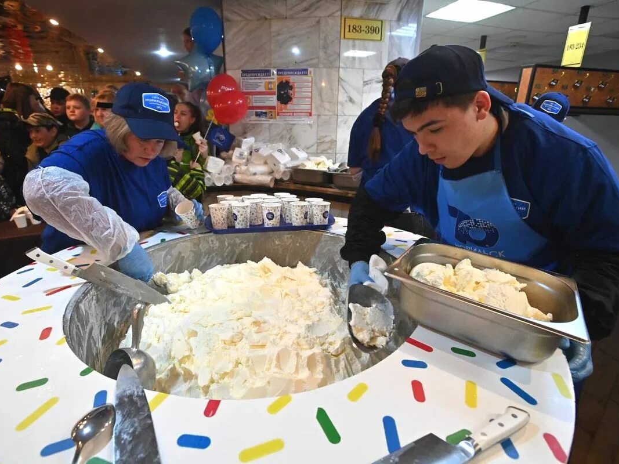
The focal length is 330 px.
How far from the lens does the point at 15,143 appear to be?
3.11m

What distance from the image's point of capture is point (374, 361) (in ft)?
3.75

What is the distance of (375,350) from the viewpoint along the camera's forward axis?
1050mm

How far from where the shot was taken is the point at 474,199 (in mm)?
1170

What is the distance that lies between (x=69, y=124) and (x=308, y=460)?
13.0 feet

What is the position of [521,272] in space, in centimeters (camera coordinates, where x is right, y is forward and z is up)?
(57, 93, -11)

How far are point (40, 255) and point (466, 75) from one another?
1.42 metres

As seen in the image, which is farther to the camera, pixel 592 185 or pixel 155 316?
pixel 155 316

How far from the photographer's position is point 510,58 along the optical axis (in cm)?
821

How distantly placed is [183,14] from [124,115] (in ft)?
14.5

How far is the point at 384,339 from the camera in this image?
1055 millimetres

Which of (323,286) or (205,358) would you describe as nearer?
(205,358)

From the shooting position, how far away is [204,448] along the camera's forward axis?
561mm

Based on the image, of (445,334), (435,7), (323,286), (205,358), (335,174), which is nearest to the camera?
(445,334)

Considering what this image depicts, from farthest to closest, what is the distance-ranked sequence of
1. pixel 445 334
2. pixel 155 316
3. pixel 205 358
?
pixel 155 316 → pixel 205 358 → pixel 445 334

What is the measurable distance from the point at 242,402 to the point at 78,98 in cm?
361

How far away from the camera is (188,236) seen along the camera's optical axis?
5.46ft

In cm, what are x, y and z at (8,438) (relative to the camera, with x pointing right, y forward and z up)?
(-52, 56, -36)

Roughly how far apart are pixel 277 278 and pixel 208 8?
11.8ft

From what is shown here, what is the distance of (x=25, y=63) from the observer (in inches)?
224

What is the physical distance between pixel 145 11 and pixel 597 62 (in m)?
9.34

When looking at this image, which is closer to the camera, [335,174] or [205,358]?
[205,358]

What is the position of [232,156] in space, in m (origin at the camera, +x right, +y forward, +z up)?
(-0.90, 3.81, 0.87)
